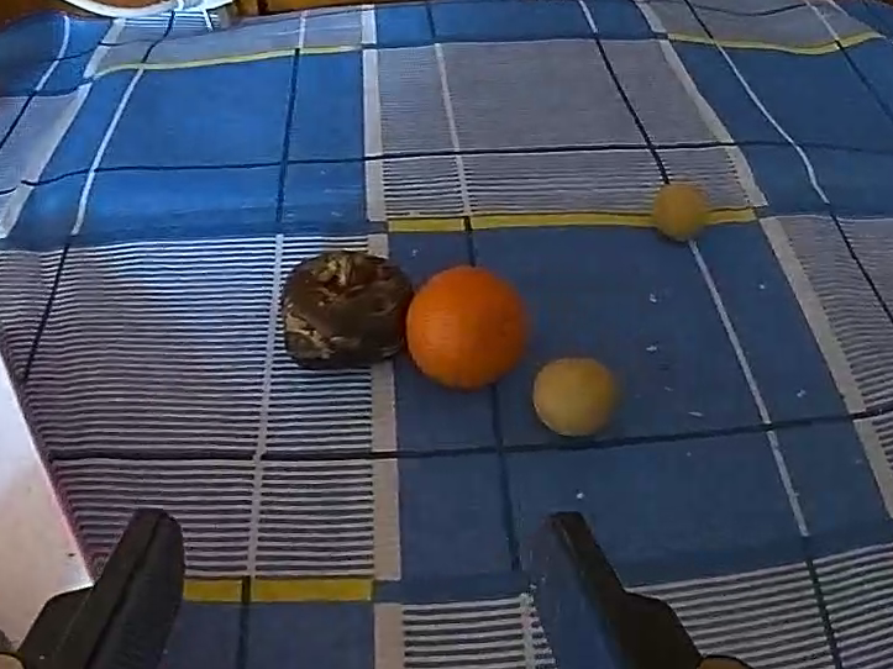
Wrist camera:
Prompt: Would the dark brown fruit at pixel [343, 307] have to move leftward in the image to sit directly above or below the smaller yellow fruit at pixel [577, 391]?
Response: no

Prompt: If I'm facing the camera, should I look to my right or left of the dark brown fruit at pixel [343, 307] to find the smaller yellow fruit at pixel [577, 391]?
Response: left

